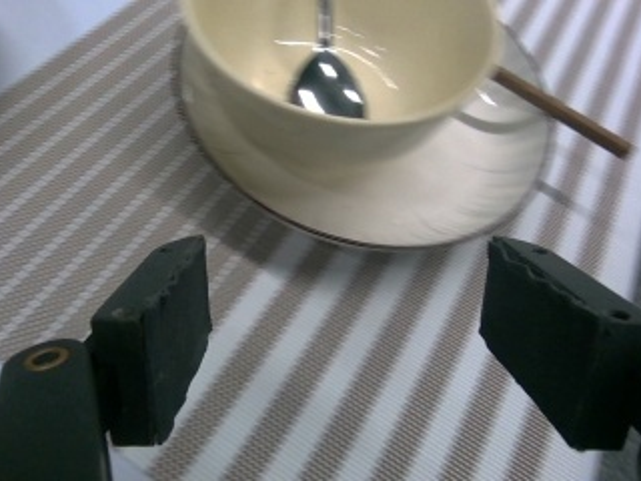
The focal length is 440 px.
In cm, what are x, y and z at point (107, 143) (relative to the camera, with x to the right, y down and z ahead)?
(-10.0, -4.5, 19.9)

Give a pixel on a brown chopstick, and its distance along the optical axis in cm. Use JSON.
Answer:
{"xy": [563, 115], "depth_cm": 20.9}

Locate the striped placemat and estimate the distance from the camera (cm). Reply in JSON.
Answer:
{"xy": [35, 219], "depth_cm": 17.7}

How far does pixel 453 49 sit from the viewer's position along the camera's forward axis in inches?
7.38

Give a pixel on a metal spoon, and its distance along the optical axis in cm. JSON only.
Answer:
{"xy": [325, 81], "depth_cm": 18.6}

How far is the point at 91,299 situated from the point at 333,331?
9.8 centimetres

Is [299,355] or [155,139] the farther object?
[155,139]

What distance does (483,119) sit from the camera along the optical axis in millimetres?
233

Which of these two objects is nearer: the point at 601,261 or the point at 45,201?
the point at 45,201

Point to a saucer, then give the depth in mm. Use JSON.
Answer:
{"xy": [443, 189], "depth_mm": 212}

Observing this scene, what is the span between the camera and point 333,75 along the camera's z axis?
0.19 m

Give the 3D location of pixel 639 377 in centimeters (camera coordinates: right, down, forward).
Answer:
(5.0, 2.2, 7.0)

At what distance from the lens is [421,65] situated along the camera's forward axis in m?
0.21

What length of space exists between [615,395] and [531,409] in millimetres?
126

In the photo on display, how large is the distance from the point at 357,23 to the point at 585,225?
0.517 ft

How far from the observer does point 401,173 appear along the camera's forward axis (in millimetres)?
212

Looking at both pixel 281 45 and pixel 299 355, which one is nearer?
pixel 299 355

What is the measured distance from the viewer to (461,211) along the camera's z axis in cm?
20.3

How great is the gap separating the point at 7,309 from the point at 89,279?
31mm

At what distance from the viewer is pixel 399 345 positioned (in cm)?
18.3

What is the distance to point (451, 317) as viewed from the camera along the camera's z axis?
0.19 metres
